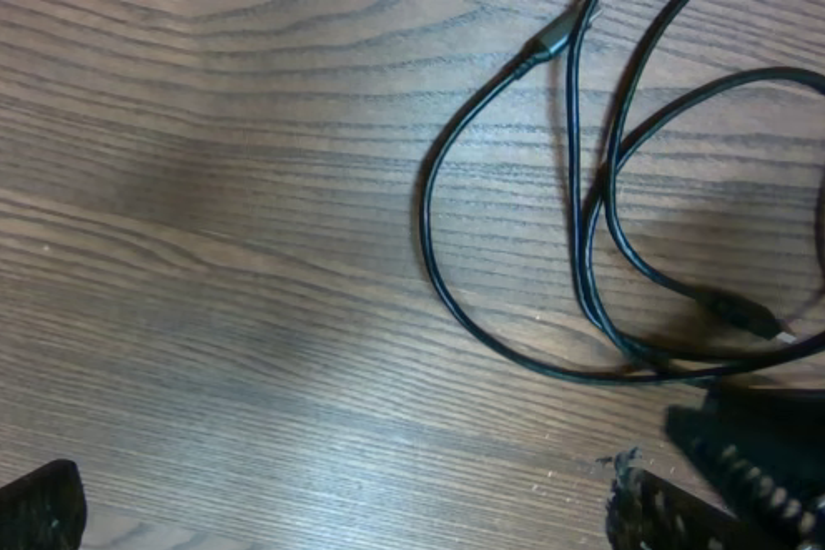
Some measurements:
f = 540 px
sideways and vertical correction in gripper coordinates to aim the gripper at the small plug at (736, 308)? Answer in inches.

7.3 inches to the right, then 1.8 inches down

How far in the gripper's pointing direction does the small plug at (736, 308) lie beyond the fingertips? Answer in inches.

About 6.3 inches

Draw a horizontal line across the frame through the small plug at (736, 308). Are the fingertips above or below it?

Below

